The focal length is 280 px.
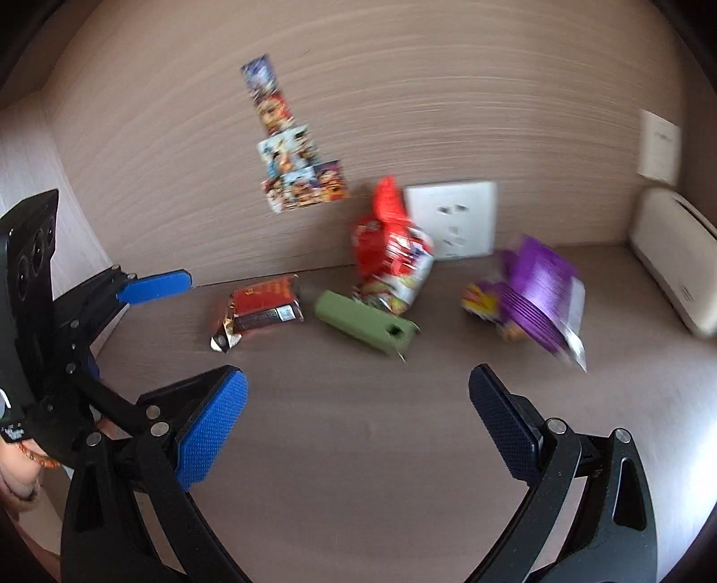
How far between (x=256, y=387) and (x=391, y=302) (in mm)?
136

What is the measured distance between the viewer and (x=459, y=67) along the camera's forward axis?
0.16m

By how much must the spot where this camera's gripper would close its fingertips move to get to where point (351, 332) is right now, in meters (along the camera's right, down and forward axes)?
(-0.007, -0.004, 0.097)

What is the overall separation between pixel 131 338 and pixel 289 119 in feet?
1.25

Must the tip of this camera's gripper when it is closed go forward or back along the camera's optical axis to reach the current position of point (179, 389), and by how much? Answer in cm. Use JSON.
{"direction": "back", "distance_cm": 3.5}

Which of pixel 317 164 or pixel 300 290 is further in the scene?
pixel 300 290

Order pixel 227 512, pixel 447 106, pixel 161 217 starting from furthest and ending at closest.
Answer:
pixel 161 217, pixel 447 106, pixel 227 512

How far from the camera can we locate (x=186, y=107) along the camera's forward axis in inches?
7.54

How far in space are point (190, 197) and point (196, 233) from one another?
52 millimetres

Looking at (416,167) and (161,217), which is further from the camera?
(161,217)

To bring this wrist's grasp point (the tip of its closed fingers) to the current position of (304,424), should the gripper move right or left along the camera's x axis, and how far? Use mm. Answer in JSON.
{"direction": "left", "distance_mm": 41}

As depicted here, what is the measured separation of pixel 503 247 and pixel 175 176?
0.39 m

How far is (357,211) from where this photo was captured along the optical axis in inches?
10.65

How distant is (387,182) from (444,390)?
0.18 m

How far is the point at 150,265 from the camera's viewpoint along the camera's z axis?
34.8cm

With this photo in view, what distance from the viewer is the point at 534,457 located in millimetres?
56

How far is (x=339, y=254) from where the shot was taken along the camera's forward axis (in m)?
0.31

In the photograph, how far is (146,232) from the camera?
0.30m

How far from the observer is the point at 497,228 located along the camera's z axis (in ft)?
0.86

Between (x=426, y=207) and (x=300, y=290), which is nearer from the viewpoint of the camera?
(x=426, y=207)

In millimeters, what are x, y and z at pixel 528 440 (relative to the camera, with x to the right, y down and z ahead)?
(50, 43, 60)

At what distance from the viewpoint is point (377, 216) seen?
0.22 metres

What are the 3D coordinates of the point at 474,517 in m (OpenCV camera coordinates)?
(0.068, 0.132, 0.111)

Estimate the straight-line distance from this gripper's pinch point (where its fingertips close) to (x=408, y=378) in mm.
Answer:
81

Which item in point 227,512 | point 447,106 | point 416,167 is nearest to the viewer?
point 227,512

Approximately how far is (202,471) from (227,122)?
27.7cm

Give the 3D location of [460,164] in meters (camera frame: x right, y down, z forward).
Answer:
(0.095, -0.120, 0.224)
